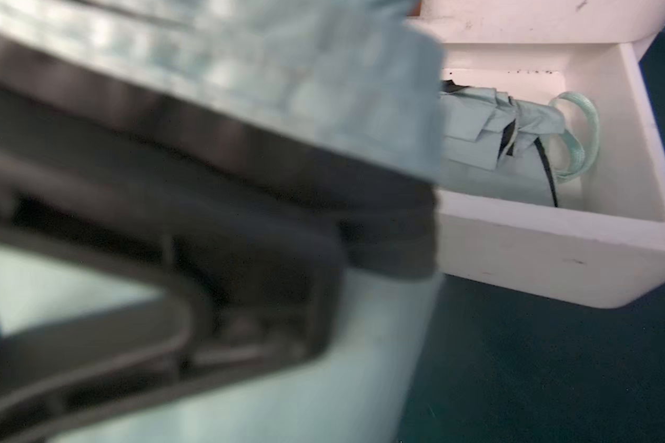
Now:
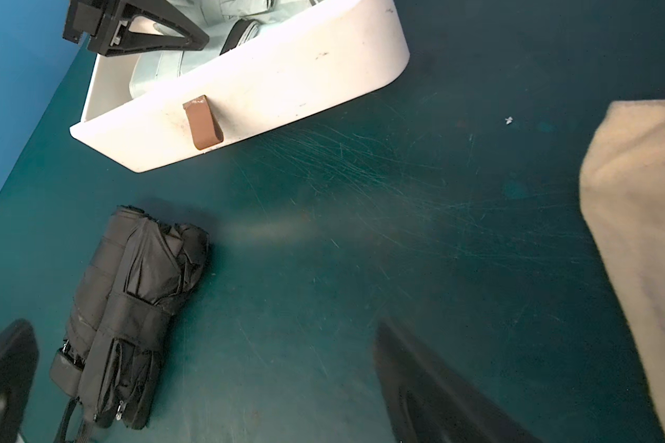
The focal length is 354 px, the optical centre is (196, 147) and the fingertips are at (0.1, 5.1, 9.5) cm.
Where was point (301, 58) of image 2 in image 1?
[551, 252]
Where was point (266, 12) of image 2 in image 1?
[490, 172]
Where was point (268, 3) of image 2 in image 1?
[496, 163]
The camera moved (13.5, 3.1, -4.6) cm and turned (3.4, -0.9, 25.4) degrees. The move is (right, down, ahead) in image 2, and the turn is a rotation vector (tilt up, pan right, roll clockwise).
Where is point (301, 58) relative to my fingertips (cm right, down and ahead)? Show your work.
In image 1: (551, 252)
Lens distortion: small
With the camera's turn undone = (551, 252) rotated by (-3.4, 0.9, -25.4) degrees = (580, 108)
Disparity in x = 580 - 301 = 279 px
Pixels from centre = 580 - 196 = 384 px
Depth = (focal length · move right - pixels from centre · move ahead) / disparity = (354 · 13.5 - 384 · (-4.6)) / 279 = (4779 - (-1766.4)) / 279 = 6545.4 / 279 = 23.5 cm
Right of the camera ≈ 7.0 cm
Down from the camera ≈ -5.5 cm
From the fingertips = (right, down, depth) - fingertips = (7.0, -5.5, 23.5) - (0.1, 5.1, 9.5) = (6.9, -10.6, 14.0) cm
Would the fingertips close on that exact spot? no
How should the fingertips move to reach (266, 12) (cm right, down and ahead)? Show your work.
In image 1: (490, 172)
Lens distortion: small
With the camera's turn undone = (490, 172) rotated by (-3.4, 0.9, -25.4) degrees = (485, 62)
Disparity in x = 485 - 266 = 219 px
Pixels from centre = 485 - 196 = 289 px
Depth = (focal length · move right - pixels from centre · move ahead) / disparity = (354 · 13.5 - 289 · (-4.6)) / 219 = (4779 - (-1329.4)) / 219 = 6108.4 / 219 = 27.9 cm
Right of the camera ≈ 5.5 cm
Down from the camera ≈ -9.8 cm
From the fingertips = (right, down, depth) - fingertips = (5.5, -9.8, 27.9) - (0.1, 5.1, 9.5) = (5.4, -14.9, 18.4) cm
Would the fingertips close on that exact spot? no
